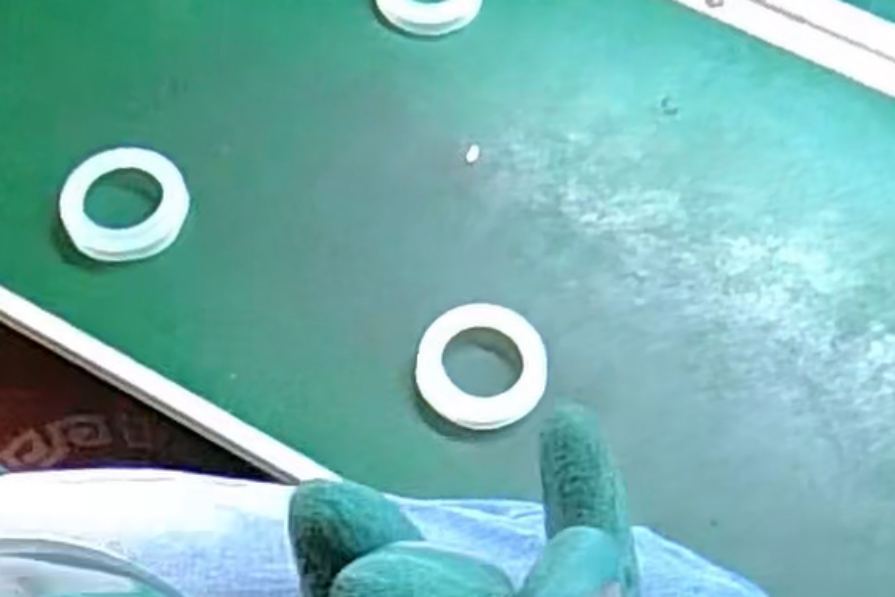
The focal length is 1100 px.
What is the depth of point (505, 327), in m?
0.490
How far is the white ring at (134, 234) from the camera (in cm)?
51.3
